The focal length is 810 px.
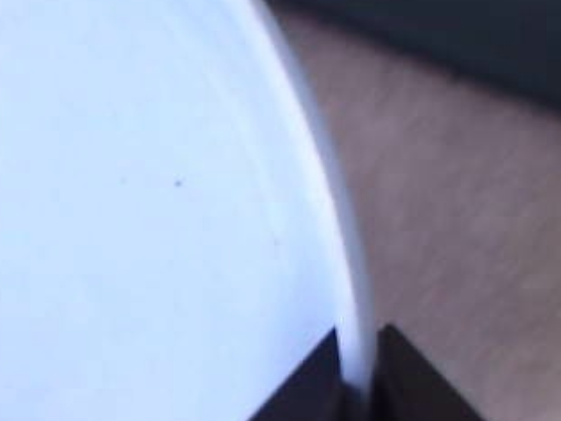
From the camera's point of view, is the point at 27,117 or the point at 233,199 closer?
the point at 233,199

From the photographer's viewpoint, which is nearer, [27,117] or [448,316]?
[27,117]

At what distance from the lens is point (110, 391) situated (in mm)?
159

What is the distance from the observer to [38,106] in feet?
0.519

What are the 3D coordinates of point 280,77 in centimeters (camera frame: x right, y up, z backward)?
(0.0, 1.7, -10.1)

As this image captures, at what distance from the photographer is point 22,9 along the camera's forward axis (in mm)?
154

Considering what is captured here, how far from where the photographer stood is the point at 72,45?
0.487ft

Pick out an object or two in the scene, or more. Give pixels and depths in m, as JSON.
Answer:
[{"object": "large round light-blue plastic plate", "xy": [4, 196], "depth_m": 0.170}]

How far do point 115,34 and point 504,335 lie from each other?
200 mm

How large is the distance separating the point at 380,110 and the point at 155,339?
189 millimetres

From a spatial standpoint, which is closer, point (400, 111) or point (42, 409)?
point (42, 409)

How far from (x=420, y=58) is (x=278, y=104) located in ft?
0.738

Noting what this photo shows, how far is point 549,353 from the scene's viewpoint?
28.5cm

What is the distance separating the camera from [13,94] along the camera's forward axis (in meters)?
0.162

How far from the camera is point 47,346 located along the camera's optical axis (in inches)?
6.64

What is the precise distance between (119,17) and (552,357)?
0.209 meters

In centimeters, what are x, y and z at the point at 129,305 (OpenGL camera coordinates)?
(-2.7, -1.7, -15.3)

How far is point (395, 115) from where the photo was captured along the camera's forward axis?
12.41 inches
